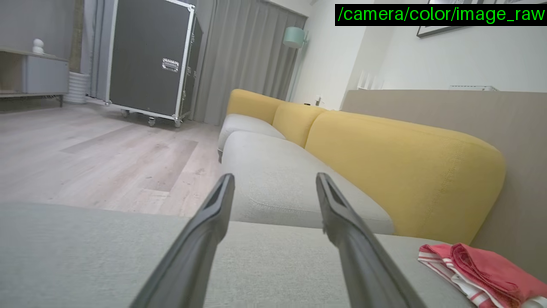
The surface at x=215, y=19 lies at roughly 3.0m from the camera.
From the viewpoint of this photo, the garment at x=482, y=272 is 0.3m away.
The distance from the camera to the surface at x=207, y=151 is 2.0m.
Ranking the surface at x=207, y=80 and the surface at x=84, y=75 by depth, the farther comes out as the surface at x=207, y=80.
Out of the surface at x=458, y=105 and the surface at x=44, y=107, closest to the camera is the surface at x=458, y=105.
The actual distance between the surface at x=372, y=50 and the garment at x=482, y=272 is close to 1.9m.
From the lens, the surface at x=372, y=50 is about 1.7m away.
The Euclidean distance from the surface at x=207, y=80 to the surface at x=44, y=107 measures 1.9m.
